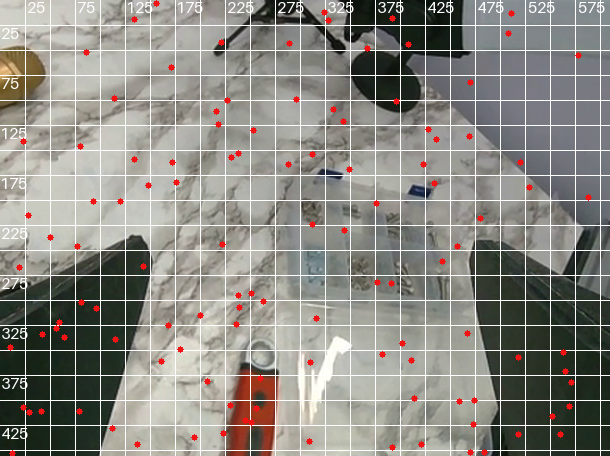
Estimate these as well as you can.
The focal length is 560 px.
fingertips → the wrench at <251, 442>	33.9 cm
